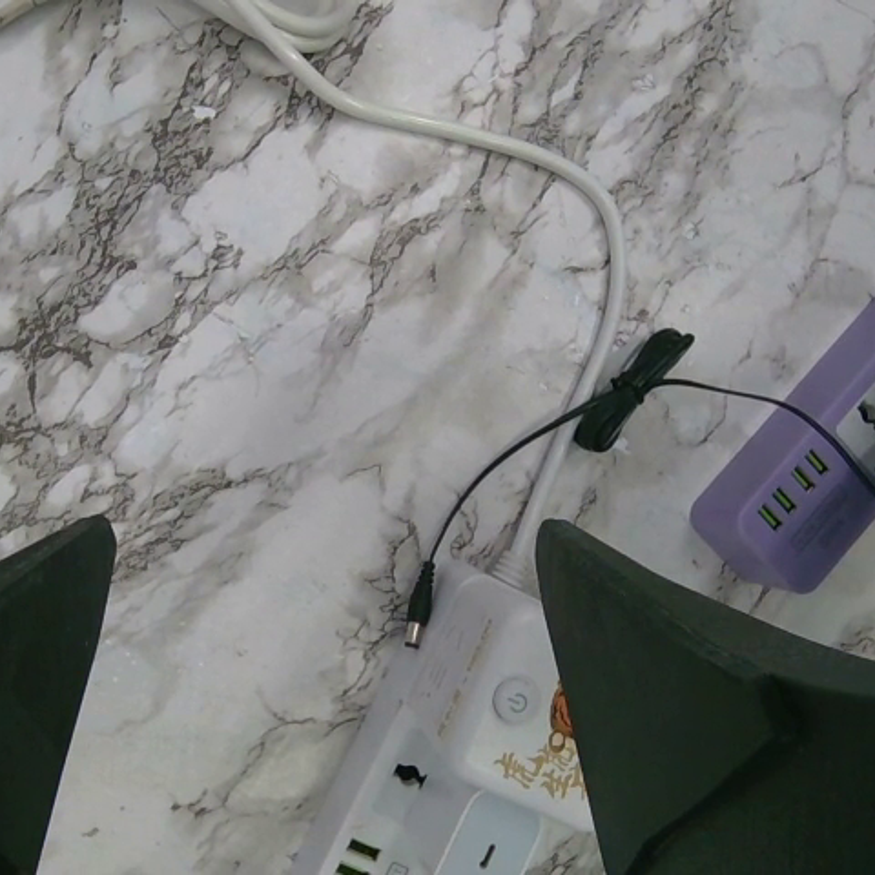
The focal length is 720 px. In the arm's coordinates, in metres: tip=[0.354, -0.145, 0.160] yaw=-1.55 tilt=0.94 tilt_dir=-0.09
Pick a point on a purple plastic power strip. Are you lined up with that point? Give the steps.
Purple plastic power strip: at (777, 547)
Spot straight below the gripper: (291, 513)
Offset right in the image ≈ 0.197 m
Offset up in the image ≈ -0.016 m
Image right, in the arm's axes = (cos(yaw), sin(yaw)) = (cos(-1.55), sin(-1.55)) = (0.021, -1.000)
Image up, in the arm's axes = (-sin(yaw), cos(yaw)) = (1.000, 0.021)
Move = offset right * image right + offset up * image up = 0.197 * (0.021, -1.000) + (-0.016) * (1.000, 0.021) = (-0.012, -0.197) m
Goal = tip + move = (0.354, -0.145) + (-0.012, -0.197) = (0.342, -0.342) m
Distance to move = sqrt((-0.012)^2 + (-0.197)^2) = 0.197 m
Lined up (within 0.02 m)? 0.197 >= 0.02, so no
